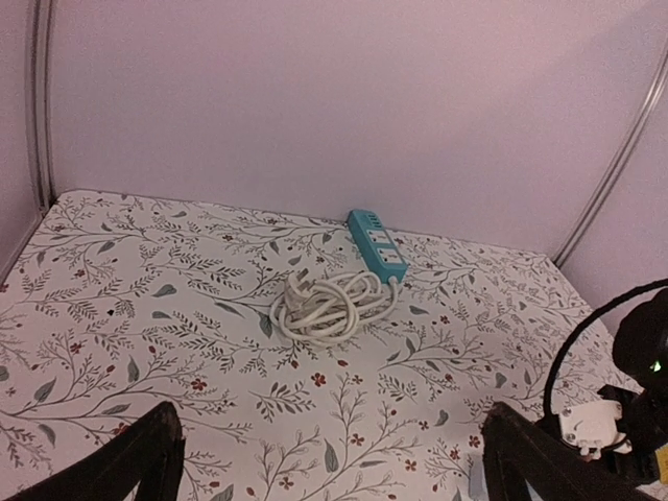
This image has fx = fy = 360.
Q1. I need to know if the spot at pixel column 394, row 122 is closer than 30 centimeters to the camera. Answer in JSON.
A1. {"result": false}

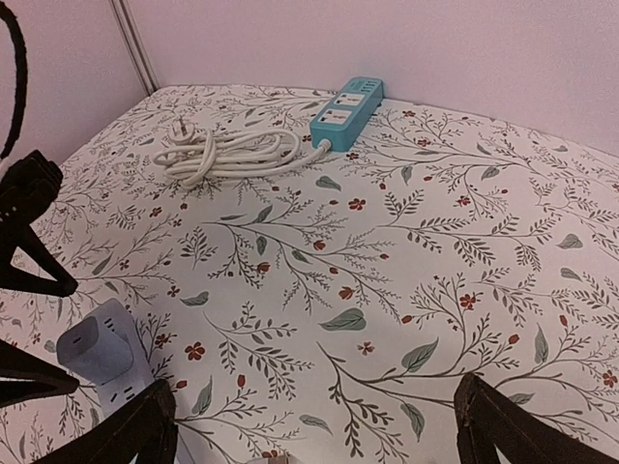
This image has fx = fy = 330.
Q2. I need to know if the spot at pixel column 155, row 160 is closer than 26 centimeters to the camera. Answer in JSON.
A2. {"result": false}

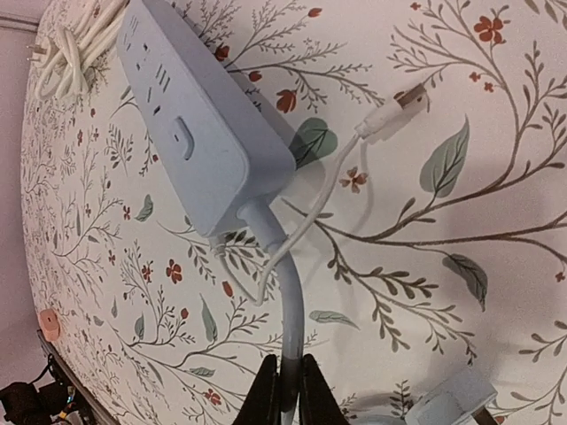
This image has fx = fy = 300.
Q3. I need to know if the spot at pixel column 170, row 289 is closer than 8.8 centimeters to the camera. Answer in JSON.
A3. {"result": false}

